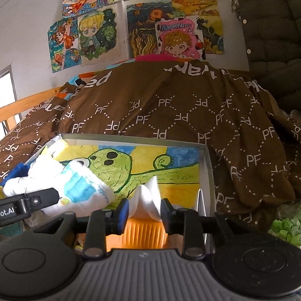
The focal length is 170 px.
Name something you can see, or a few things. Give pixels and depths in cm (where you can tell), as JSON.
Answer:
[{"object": "bunched cloth", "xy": [72, 185]}, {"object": "box", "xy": [207, 176], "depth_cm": 27.1}]

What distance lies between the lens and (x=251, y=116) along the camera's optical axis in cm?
35.0

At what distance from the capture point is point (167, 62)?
523 mm

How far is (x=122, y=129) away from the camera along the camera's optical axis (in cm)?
40.1

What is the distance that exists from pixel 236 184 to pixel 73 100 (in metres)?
0.492

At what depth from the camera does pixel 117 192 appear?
10.77 inches

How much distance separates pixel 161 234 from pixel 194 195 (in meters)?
0.109

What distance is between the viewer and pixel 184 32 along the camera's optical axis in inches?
29.68

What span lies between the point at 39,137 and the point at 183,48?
80.6 centimetres

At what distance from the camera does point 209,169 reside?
0.892 feet

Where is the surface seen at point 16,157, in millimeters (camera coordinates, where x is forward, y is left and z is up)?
(303, 303, -11)

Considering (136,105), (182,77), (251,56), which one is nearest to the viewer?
(136,105)

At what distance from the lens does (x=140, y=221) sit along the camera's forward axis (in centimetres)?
17.4

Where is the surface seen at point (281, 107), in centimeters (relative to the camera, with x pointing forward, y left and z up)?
(44.7, -44.8, 15.3)

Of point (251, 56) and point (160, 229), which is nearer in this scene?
point (160, 229)

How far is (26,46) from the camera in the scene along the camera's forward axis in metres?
0.873

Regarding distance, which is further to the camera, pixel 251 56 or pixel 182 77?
pixel 251 56

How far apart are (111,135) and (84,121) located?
4.32 inches
